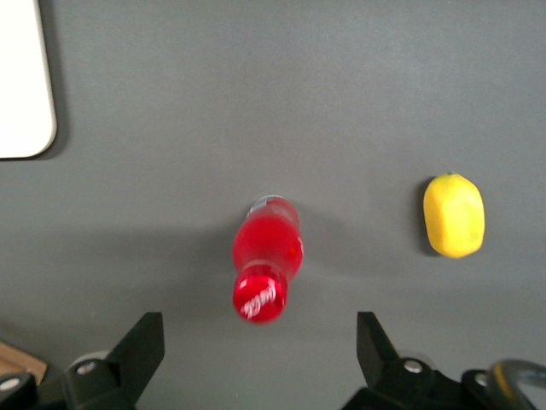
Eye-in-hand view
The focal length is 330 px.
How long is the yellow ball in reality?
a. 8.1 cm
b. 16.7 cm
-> a. 8.1 cm
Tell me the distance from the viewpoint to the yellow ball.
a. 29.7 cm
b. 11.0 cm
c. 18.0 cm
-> a. 29.7 cm
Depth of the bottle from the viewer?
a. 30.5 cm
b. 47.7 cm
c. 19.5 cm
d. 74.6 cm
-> c. 19.5 cm
